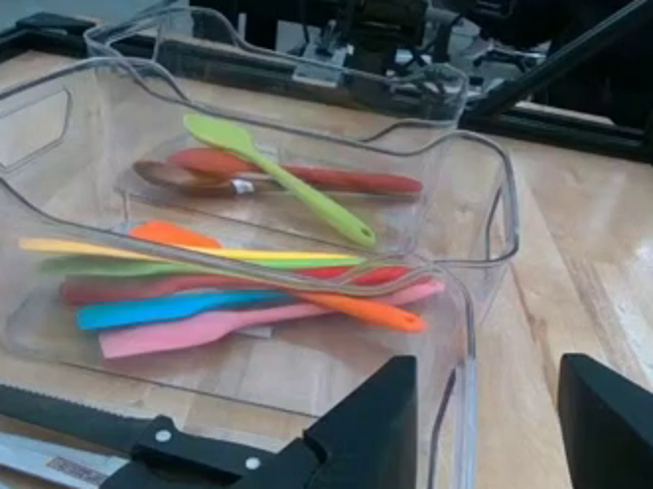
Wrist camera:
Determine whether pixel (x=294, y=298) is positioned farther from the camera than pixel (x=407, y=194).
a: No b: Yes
a: No
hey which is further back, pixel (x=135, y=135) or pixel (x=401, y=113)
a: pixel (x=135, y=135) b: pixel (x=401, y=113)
b: pixel (x=401, y=113)
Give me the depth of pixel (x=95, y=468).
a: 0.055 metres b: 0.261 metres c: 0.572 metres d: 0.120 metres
b: 0.261 metres
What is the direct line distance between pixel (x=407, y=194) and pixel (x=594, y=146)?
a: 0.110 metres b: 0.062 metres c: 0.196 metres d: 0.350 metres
d: 0.350 metres
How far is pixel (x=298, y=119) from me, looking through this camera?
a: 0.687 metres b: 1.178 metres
a: 0.687 metres
